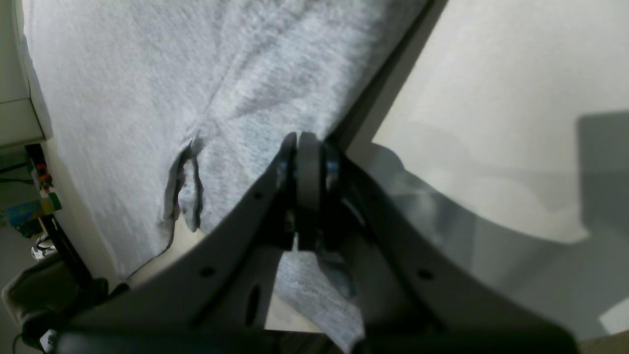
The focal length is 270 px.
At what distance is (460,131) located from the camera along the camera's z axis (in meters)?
0.092

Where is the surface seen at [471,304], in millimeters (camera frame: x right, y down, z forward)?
(30, 24, 51)

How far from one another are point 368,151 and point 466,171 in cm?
3.6

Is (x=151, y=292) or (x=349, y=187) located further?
(x=349, y=187)

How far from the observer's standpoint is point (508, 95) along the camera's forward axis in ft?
0.267

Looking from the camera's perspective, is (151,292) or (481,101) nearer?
(151,292)

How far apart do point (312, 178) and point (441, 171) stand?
0.161 ft

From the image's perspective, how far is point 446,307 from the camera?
0.163 feet

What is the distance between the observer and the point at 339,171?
9.3 cm

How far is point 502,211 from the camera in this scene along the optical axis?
0.092m

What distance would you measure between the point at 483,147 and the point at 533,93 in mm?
20

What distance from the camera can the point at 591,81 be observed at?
0.070 metres

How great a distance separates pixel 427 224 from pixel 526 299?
0.137ft

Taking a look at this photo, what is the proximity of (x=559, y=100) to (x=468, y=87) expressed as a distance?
0.078ft

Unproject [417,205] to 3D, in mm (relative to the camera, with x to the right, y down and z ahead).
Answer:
(42, 11, 110)

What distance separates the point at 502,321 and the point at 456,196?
0.059 metres

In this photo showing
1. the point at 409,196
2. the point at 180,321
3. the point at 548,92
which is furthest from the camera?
the point at 409,196

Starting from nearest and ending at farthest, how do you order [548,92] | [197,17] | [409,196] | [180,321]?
[180,321], [548,92], [409,196], [197,17]

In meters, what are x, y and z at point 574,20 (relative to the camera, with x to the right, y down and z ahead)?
(0.067, -0.041, 0.068)

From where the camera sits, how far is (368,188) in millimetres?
86

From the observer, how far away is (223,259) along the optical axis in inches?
2.39

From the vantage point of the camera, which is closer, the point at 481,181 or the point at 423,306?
the point at 423,306

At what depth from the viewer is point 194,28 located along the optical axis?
0.498ft
